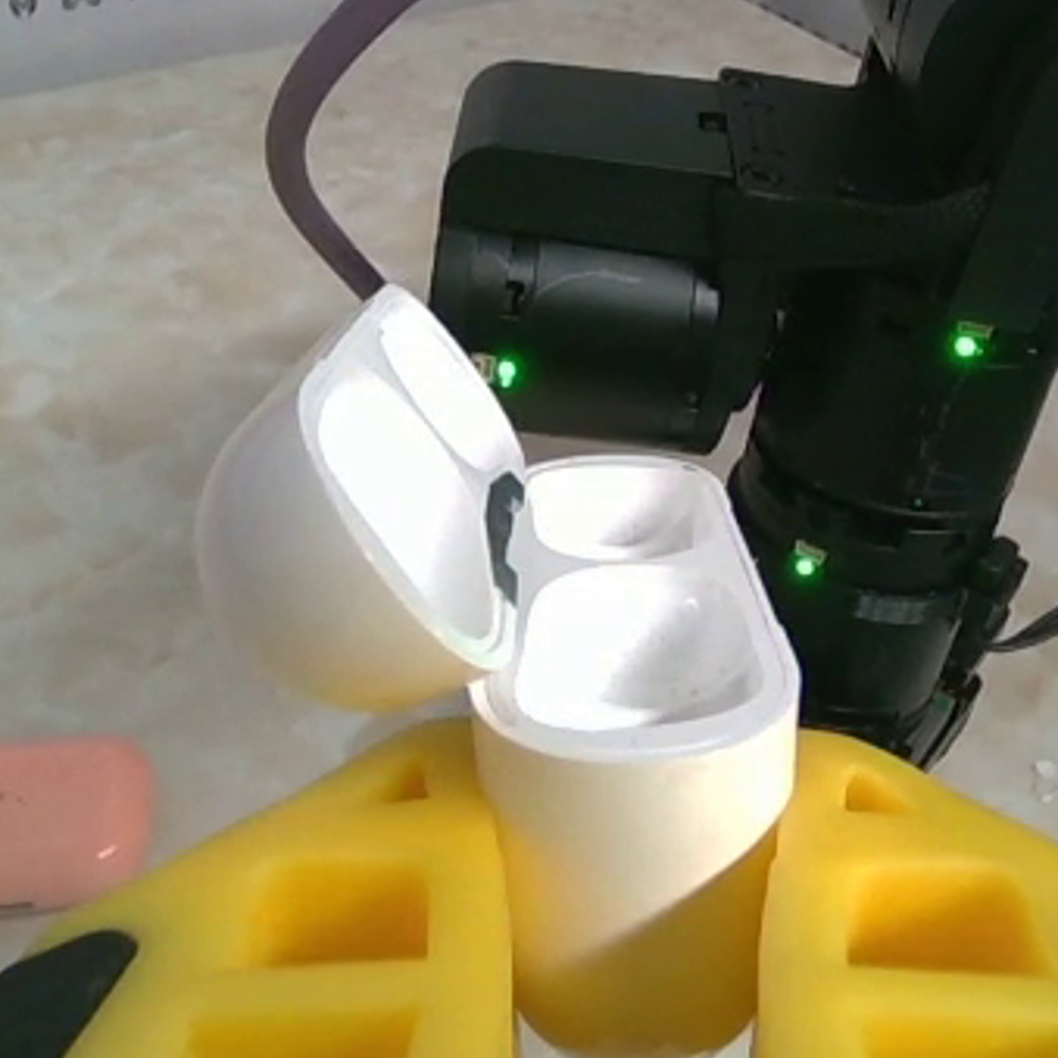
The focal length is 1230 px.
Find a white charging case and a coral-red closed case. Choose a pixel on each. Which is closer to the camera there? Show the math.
White charging case: pixel (619, 725), depth ≈ 7.6 cm
Coral-red closed case: pixel (26, 825), depth ≈ 30.2 cm
Compare the depths: 7.6 < 30.2
Closer to the camera: white charging case
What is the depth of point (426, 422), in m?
0.093
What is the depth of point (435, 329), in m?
0.109
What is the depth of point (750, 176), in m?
0.212
